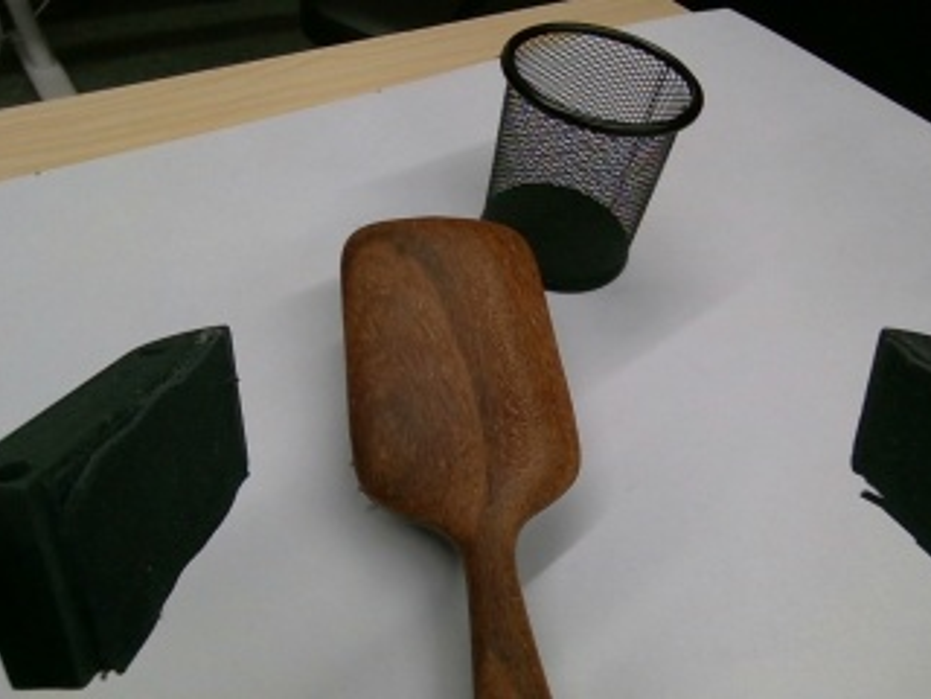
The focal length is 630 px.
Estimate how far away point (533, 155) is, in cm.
27.5
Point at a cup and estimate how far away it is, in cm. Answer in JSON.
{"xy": [600, 94], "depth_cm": 31.8}
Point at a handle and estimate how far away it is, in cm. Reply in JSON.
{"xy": [507, 662], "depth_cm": 18.6}
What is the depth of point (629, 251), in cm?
35.5
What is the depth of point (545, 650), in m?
0.215
